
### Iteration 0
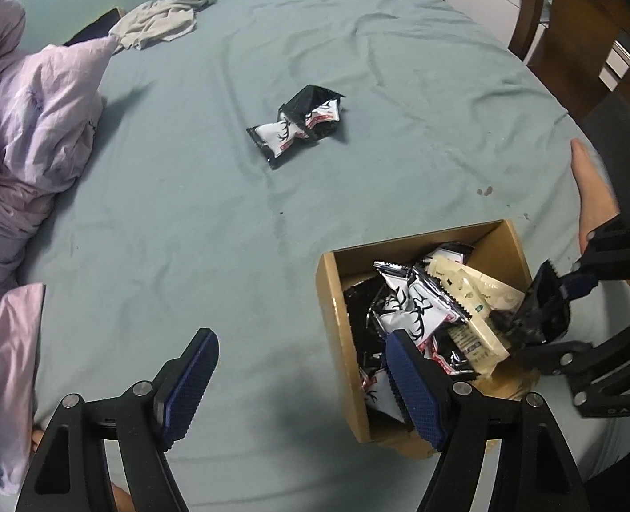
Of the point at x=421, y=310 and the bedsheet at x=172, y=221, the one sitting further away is the bedsheet at x=172, y=221.
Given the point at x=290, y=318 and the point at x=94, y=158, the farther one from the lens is the point at x=94, y=158.
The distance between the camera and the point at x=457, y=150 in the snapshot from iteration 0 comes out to 303 mm.

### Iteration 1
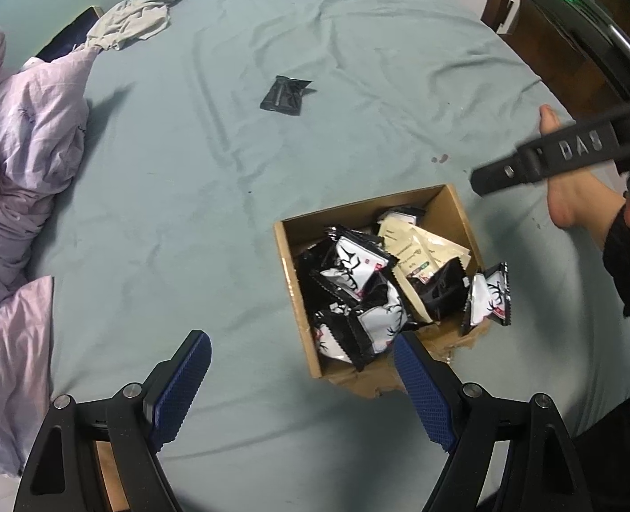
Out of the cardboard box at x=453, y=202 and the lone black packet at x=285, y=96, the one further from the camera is the lone black packet.
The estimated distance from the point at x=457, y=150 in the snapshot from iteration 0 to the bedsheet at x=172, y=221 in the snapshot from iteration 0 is 356 mm.
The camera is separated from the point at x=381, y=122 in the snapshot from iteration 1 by 331 mm.
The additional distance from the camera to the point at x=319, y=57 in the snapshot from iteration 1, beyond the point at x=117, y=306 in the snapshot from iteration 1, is 81 mm.
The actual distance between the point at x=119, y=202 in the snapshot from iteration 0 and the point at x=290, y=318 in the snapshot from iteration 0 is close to 261 mm.
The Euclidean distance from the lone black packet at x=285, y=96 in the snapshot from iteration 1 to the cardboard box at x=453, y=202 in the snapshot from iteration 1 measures 252 mm.
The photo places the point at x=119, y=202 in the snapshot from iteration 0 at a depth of 280 mm.
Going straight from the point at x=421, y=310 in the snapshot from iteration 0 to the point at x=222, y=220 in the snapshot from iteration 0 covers 205 mm.
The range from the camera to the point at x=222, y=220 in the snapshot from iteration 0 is 270 mm.
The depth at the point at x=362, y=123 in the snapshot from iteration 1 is 330 mm.
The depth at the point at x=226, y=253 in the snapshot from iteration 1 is 293 mm.
